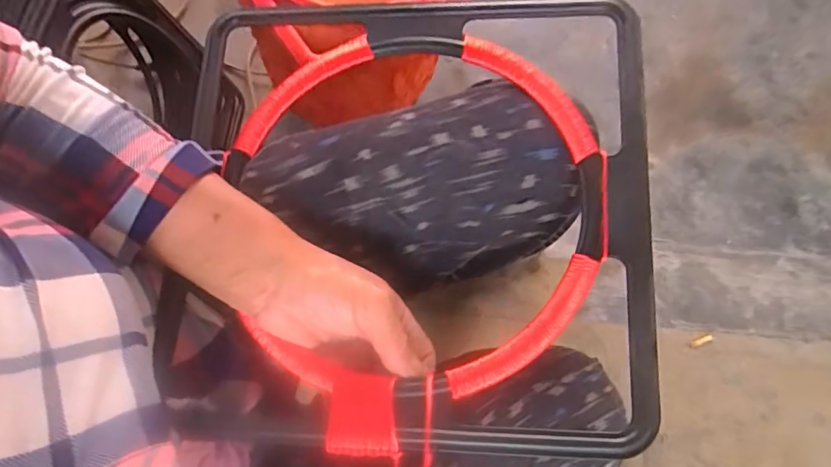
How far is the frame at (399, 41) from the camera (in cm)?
35.1
